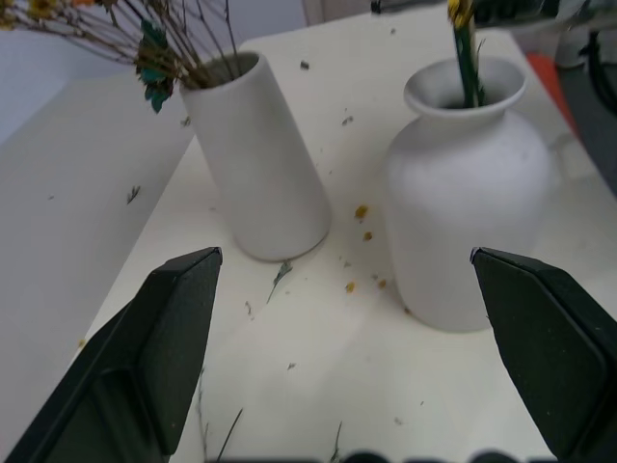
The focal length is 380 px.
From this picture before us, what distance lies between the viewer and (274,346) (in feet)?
0.80

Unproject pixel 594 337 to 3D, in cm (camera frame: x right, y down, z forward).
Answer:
(4.6, 1.7, 6.1)

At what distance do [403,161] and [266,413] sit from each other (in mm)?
157

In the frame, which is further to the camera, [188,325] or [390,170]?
[390,170]

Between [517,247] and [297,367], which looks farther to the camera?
[297,367]

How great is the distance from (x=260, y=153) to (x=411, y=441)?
17.8cm

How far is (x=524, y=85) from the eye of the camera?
14.3 cm

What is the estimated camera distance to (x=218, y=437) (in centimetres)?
21.2

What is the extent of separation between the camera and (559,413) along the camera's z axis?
0.07m

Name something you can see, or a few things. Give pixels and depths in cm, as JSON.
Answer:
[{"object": "tall vase", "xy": [260, 158], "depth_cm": 23.5}]

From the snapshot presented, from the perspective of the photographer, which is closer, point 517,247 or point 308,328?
point 517,247

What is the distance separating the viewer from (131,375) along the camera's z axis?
0.192 ft

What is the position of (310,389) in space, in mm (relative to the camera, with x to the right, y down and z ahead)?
(1, 90, 219)

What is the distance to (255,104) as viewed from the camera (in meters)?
0.22

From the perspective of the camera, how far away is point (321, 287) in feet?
0.88

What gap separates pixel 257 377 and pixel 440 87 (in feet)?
0.62

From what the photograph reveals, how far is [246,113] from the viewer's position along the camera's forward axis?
21.8cm

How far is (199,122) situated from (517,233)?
0.582 feet
